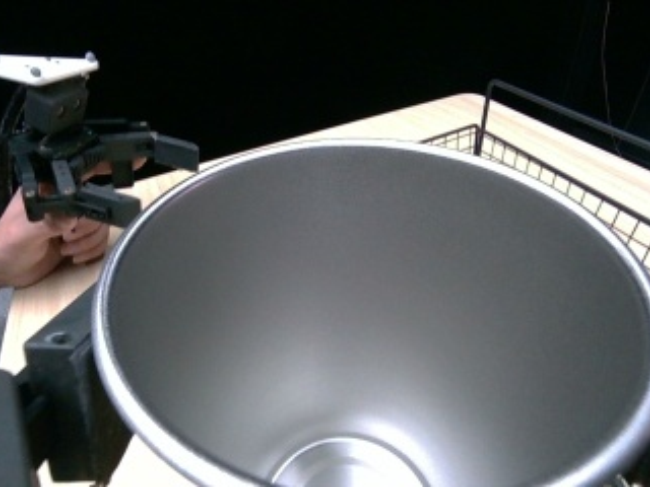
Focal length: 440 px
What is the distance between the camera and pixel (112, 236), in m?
Roughly 0.428 m.

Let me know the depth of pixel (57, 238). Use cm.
Roughly 37.3 cm.

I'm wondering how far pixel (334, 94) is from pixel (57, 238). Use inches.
Roughly 30.0 in.

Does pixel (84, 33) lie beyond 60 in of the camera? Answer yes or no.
No.

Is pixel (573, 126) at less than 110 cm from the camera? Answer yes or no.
No.

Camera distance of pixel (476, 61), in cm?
Roughly 118.5 cm.

